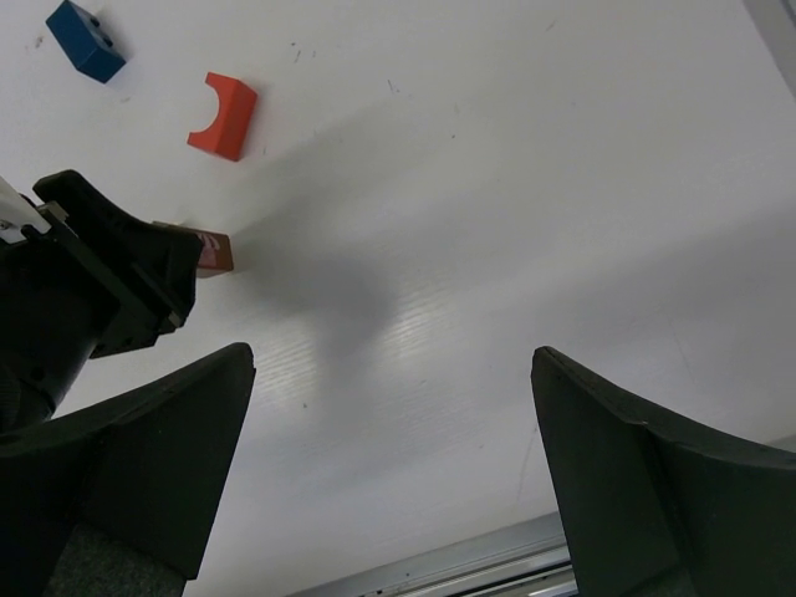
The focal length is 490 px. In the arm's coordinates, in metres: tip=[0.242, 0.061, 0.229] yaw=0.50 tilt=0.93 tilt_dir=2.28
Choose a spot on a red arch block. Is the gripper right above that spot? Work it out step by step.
Red arch block: pixel (222, 139)
Where the gripper would land: (484, 328)
Offset right in the image ≈ -0.200 m
Offset up in the image ≈ 0.147 m
Image right, in the arm's axes = (cos(yaw), sin(yaw)) = (cos(0.50), sin(0.50)) = (0.878, 0.479)
Image up, in the arm's axes = (-sin(yaw), cos(yaw)) = (-0.479, 0.878)
Move = offset right * image right + offset up * image up = -0.200 * (0.878, 0.479) + 0.147 * (-0.479, 0.878) = (-0.246, 0.033) m
Goal = tip + move = (0.242, 0.061) + (-0.246, 0.033) = (-0.004, 0.094) m
Distance to move = sqrt((-0.246)^2 + 0.033^2) = 0.248 m
Lined up (within 0.02 m)? 0.248 >= 0.02, so no
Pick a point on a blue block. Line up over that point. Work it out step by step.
Blue block: pixel (87, 44)
Where the gripper would land: (484, 328)
Offset right in the image ≈ -0.329 m
Offset up in the image ≈ 0.239 m
Image right, in the arm's axes = (cos(yaw), sin(yaw)) = (cos(0.50), sin(0.50)) = (0.878, 0.479)
Image up, in the arm's axes = (-sin(yaw), cos(yaw)) = (-0.479, 0.878)
Move = offset right * image right + offset up * image up = -0.329 * (0.878, 0.479) + 0.239 * (-0.479, 0.878) = (-0.403, 0.052) m
Goal = tip + move = (0.242, 0.061) + (-0.403, 0.052) = (-0.161, 0.113) m
Distance to move = sqrt((-0.403)^2 + 0.052^2) = 0.406 m
Lined up to begin with (within 0.02 m)? 0.406 >= 0.02, so no
